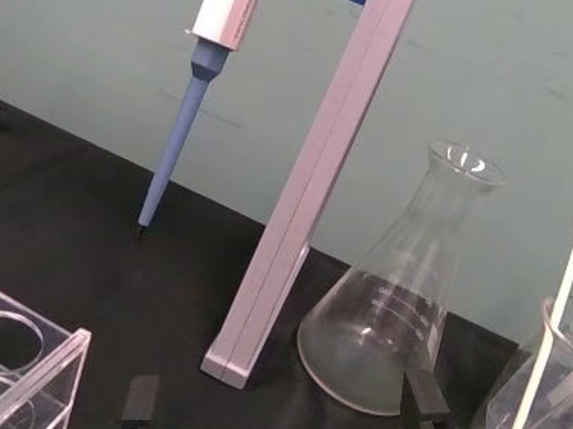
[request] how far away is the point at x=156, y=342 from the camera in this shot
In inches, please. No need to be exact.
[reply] 13 inches
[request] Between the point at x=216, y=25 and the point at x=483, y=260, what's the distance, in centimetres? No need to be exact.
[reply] 55 centimetres
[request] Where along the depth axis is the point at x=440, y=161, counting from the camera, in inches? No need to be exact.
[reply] 12 inches
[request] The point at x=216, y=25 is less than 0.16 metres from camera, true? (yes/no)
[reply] no
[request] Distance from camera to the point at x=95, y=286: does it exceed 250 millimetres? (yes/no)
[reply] yes
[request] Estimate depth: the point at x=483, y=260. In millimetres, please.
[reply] 734 millimetres
